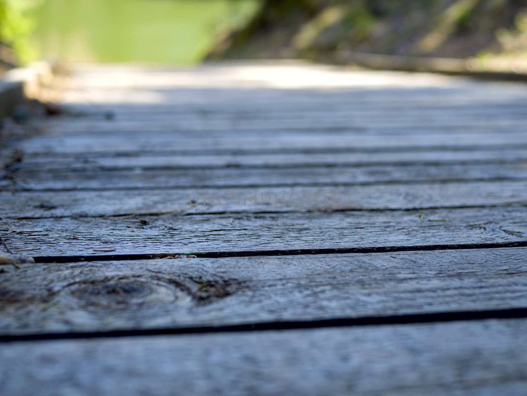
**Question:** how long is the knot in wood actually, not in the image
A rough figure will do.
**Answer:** Approximately 7 cm.

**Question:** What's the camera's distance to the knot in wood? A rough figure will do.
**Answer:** Approximately 46 cm.

